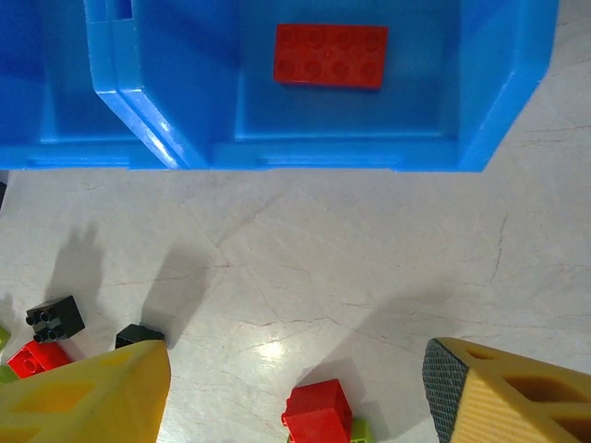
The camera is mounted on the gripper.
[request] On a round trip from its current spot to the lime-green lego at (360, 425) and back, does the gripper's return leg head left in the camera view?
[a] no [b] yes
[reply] b
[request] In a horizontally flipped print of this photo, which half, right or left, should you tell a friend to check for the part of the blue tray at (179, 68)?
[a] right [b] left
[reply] a
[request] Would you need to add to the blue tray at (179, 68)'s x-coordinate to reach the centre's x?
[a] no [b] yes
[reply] b
